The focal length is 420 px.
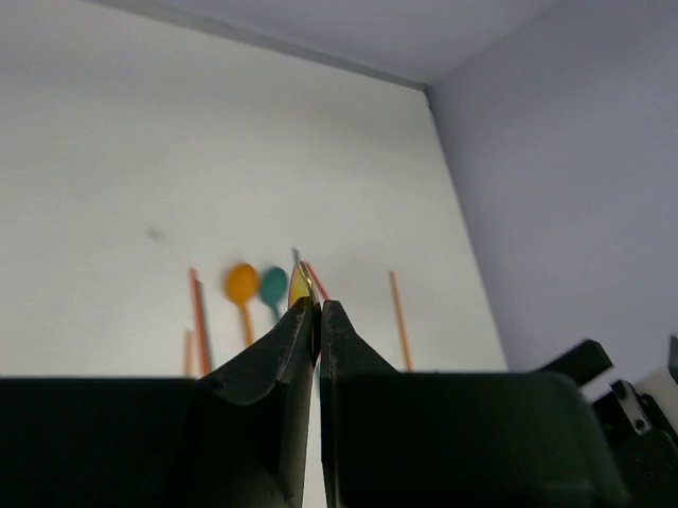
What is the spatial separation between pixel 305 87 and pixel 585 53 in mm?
475

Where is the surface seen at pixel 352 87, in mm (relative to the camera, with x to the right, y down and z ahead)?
(30, -297, 708)

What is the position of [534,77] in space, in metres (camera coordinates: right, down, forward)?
(0.362, -0.331, 0.743)

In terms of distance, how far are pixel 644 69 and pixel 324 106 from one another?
19.71 inches

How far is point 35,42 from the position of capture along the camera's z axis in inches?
14.83

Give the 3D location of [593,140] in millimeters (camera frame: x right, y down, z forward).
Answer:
(440, -204, 696)

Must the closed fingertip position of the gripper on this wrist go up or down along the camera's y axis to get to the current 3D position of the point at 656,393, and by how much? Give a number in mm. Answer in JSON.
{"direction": "down", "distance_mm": 63}

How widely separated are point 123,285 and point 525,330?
73.5 centimetres

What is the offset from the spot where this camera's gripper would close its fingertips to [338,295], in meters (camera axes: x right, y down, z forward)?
(0.010, 0.031, 0.417)

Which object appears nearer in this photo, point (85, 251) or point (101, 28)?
point (85, 251)

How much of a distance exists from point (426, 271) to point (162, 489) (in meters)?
0.714

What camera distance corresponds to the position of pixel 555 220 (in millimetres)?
754

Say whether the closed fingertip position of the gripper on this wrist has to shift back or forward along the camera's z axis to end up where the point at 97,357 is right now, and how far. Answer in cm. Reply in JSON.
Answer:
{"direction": "forward", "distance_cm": 20.3}

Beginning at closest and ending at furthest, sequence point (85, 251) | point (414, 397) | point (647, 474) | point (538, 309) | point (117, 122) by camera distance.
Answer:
point (414, 397) < point (647, 474) < point (85, 251) < point (117, 122) < point (538, 309)

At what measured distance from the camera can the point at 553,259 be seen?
76.7 cm

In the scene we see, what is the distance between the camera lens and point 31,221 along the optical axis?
34.2 centimetres

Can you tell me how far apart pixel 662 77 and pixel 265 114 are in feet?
1.977

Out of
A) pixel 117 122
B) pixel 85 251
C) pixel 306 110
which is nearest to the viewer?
pixel 85 251

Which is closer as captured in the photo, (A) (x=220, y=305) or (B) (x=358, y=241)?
(A) (x=220, y=305)

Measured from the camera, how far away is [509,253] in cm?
82.2

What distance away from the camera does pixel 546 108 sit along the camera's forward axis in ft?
2.423

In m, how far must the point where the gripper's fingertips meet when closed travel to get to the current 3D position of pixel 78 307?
0.295

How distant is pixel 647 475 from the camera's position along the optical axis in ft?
0.717

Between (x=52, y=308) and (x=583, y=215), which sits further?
(x=583, y=215)

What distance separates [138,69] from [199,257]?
21.4 centimetres

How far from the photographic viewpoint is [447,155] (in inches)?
34.69

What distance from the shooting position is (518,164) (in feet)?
2.577
